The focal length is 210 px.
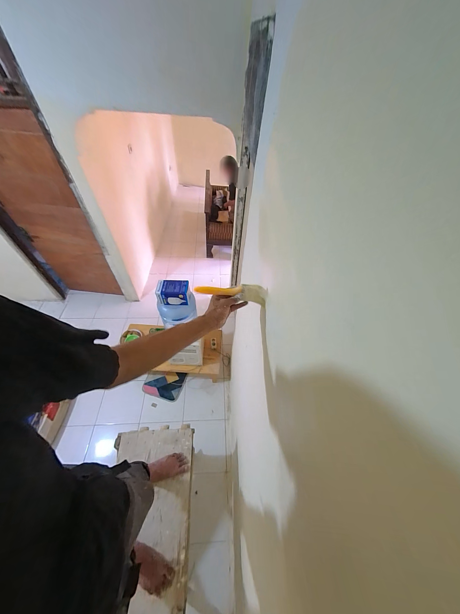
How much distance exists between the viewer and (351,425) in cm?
115.4

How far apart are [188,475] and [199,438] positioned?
35.13 inches

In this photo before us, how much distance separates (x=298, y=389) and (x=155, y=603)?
1.074m

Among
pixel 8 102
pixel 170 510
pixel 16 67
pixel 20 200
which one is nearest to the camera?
pixel 170 510

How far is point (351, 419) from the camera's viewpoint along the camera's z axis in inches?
45.93

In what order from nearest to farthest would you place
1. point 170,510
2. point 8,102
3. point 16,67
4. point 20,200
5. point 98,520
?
point 98,520 < point 170,510 < point 16,67 < point 8,102 < point 20,200

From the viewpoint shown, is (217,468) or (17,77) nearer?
(17,77)

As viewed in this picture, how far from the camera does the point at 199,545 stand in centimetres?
144.3

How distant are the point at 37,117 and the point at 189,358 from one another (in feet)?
6.122

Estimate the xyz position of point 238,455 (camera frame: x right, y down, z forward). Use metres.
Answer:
(0.072, 1.209, 1.743)

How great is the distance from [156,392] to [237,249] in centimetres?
158.9

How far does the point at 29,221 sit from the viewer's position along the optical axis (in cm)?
183.8

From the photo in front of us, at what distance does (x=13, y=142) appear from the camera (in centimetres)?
138.9

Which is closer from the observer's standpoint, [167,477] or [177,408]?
[167,477]

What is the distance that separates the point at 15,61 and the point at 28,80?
7.0 centimetres

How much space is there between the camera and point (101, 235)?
1929 millimetres

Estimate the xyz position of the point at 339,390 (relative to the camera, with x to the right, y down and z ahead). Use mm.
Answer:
(627, 480, 1229)

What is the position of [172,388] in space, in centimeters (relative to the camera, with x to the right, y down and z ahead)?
(-54.8, 77.1, 203.5)

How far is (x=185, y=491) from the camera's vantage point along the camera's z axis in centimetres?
99.8

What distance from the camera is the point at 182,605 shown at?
0.787 metres

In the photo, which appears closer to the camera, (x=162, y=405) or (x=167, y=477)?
(x=167, y=477)

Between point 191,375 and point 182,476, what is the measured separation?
1.139m

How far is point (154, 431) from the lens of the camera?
3.702 feet
